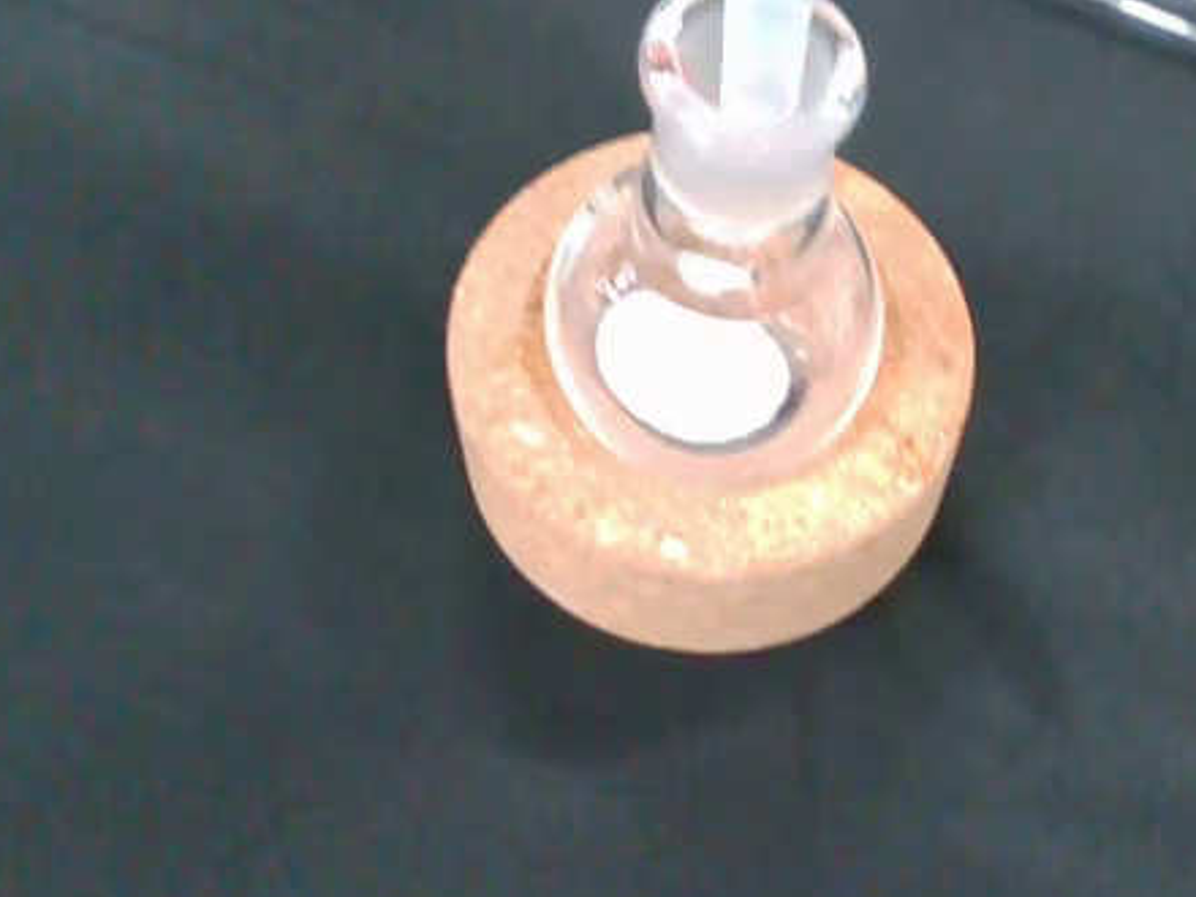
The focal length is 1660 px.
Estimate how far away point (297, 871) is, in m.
0.231
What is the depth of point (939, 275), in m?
0.258
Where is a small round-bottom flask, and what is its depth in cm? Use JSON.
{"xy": [710, 286], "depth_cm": 22.5}
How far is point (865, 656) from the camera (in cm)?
25.8
